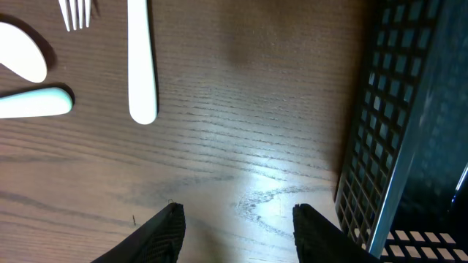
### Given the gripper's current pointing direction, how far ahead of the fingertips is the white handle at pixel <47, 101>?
about 0.109 metres

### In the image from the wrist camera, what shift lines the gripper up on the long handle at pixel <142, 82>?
left by 0.071 metres, then up by 0.026 metres

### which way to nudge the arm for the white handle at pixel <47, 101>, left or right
left

